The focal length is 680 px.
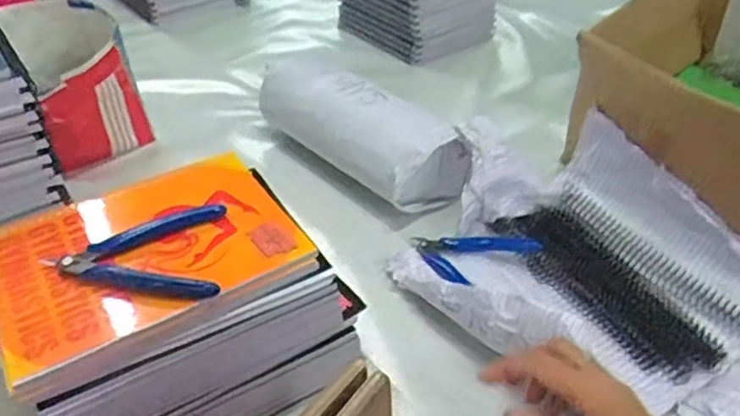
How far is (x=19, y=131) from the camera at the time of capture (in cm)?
48.7

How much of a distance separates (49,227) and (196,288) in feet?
0.45

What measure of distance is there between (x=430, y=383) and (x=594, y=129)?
0.31 m

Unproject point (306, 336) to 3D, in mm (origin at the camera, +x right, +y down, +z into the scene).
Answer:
(-46, 93, 490)

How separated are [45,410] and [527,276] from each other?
0.40 meters

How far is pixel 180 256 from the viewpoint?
1.543ft

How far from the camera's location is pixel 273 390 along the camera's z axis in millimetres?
496

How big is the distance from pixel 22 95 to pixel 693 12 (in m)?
0.69

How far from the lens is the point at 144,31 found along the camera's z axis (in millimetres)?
1010

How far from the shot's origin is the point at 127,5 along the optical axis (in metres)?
1.09

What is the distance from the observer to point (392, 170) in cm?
64.6

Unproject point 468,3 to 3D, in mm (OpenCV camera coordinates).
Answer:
(141, -292, 968)

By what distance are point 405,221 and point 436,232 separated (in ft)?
0.11

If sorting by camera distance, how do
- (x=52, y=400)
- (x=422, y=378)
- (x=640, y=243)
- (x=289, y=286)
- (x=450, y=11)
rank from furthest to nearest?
(x=450, y=11) > (x=640, y=243) > (x=422, y=378) > (x=289, y=286) > (x=52, y=400)

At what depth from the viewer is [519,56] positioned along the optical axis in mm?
999

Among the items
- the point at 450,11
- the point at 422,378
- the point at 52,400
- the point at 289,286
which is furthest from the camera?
the point at 450,11

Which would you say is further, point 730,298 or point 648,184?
point 648,184

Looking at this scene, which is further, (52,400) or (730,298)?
(730,298)

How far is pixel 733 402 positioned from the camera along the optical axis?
19.15 inches

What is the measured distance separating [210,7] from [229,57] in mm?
82

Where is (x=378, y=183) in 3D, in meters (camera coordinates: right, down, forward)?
(0.008, -0.025, 0.670)

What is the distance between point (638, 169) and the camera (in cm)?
65.2
